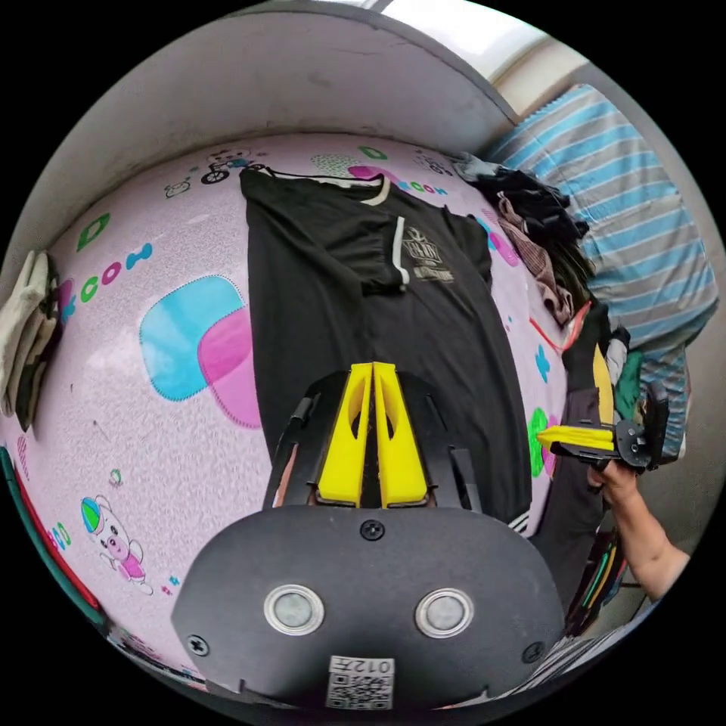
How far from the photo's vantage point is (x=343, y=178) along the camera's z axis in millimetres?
376

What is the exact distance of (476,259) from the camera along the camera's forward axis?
43.5 cm

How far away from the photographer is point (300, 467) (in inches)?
2.69

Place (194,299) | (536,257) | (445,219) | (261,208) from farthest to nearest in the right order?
(536,257), (445,219), (261,208), (194,299)

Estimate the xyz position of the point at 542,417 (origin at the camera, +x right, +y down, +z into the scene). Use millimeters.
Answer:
(464, 129, 431)

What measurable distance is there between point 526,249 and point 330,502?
947 mm

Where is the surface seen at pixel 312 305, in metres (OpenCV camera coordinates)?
(-0.072, -0.087, 0.280)

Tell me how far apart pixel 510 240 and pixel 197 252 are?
1000 millimetres

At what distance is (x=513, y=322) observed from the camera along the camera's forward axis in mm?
464

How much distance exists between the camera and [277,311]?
0.261 meters

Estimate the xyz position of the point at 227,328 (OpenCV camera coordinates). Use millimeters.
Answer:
(-176, -51, 237)

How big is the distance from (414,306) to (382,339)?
91mm

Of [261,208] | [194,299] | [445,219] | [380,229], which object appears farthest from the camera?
[445,219]

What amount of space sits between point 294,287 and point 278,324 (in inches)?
2.40

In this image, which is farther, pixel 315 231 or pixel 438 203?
pixel 438 203

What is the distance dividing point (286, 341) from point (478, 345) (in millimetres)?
337

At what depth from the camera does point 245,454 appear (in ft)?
0.697

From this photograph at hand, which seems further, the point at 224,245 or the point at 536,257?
the point at 536,257

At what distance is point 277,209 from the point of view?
11.03 inches

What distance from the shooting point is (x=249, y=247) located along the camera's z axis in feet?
0.877

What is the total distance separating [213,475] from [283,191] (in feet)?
1.574

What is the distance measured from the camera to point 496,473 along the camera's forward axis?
1.022 feet
